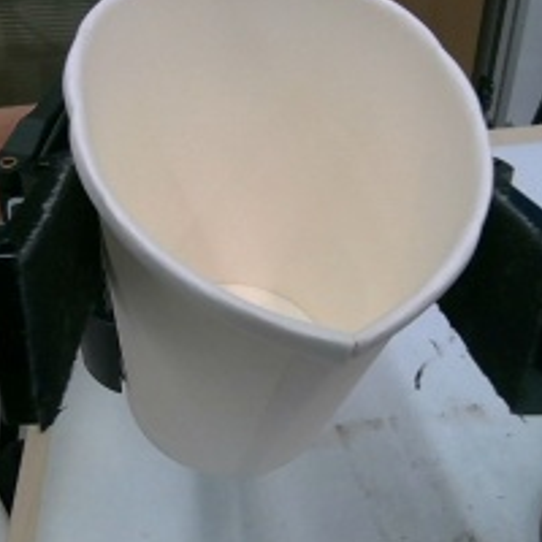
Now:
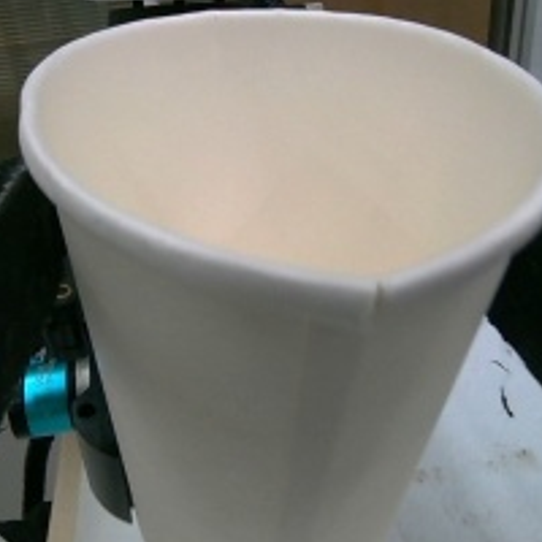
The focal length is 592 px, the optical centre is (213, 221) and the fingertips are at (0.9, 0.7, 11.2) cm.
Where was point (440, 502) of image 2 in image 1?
[393, 447]
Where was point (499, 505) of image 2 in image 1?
[448, 452]
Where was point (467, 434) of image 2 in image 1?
[424, 388]
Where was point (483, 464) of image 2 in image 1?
[436, 415]
